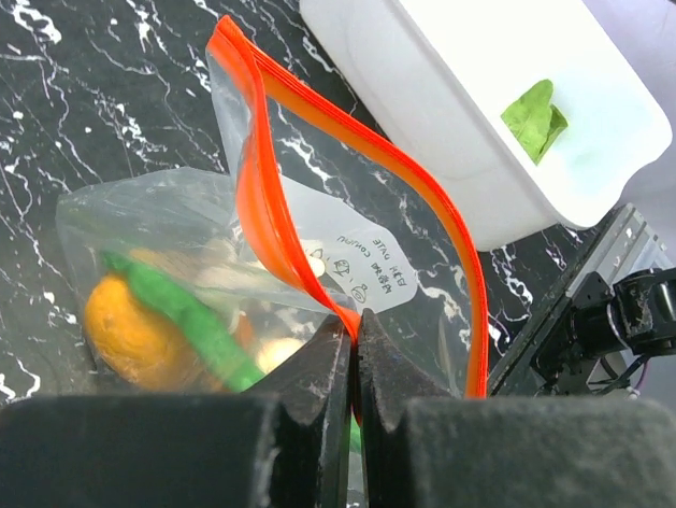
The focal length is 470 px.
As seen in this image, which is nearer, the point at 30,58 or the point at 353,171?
the point at 30,58

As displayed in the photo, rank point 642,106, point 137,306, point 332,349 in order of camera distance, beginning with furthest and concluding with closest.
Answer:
point 642,106
point 137,306
point 332,349

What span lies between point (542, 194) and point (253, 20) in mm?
363

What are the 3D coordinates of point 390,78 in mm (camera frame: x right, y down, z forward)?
(55, -181, 476)

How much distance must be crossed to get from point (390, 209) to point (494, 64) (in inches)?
12.99

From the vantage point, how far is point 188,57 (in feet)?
1.526

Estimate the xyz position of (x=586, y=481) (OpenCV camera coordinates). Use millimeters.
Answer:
(16, 15, 29)

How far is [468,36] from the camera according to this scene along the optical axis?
0.679 metres

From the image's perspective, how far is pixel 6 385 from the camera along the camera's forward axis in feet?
1.012

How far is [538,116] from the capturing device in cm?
58.8

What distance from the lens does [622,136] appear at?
584 millimetres

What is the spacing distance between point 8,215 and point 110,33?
20.1 centimetres

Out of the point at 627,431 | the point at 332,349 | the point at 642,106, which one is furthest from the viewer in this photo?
the point at 642,106

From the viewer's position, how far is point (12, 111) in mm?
374

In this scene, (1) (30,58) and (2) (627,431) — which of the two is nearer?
(2) (627,431)

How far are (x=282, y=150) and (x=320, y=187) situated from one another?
0.054 m

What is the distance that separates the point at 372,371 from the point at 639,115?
25.13 inches

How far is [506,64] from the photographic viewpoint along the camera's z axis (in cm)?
65.8

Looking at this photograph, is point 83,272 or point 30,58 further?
point 30,58

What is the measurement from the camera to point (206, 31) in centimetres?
48.7

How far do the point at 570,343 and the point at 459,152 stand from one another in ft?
0.891

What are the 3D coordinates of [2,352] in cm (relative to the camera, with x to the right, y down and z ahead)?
(-22.1, 6.5, 31.4)

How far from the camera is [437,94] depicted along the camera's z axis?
437mm
